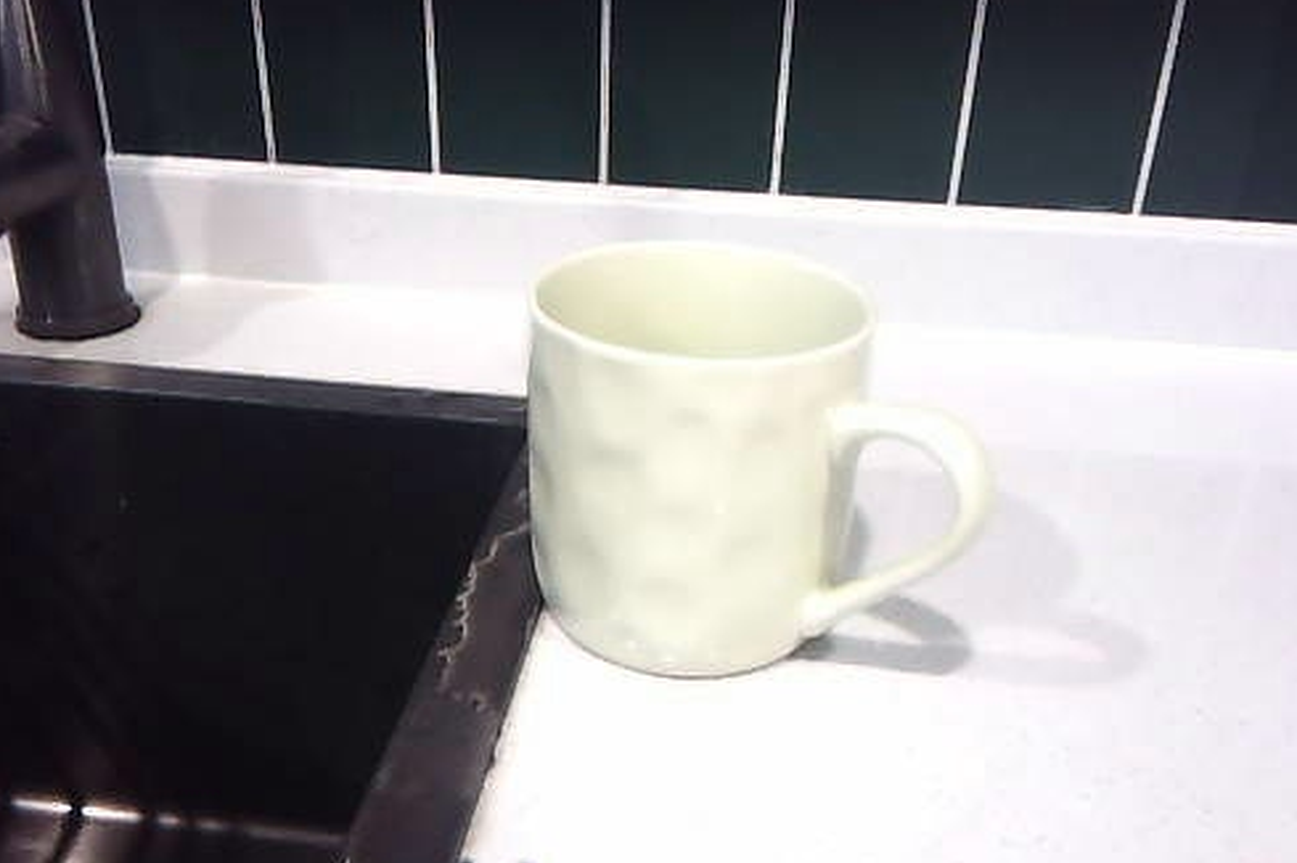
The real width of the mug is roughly 11.1 cm.
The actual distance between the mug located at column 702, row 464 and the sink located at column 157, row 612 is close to 30.2 cm.
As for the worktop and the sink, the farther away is the sink.
